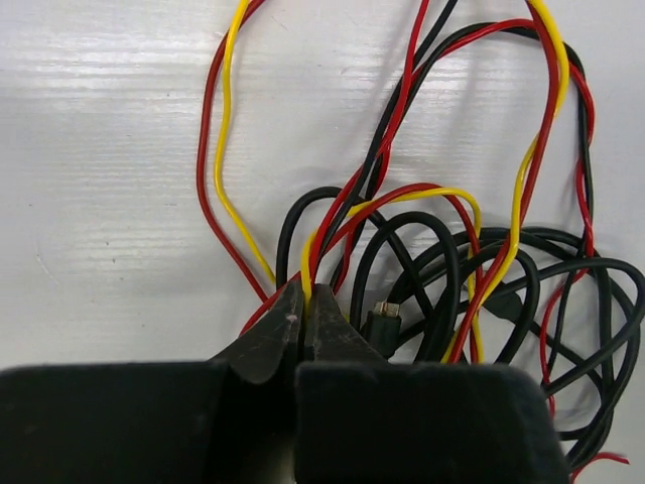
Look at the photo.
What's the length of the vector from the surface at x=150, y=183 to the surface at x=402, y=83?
11.5 cm.
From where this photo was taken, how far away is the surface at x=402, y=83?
16.2 cm.
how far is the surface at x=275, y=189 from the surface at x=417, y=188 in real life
6.2 cm.
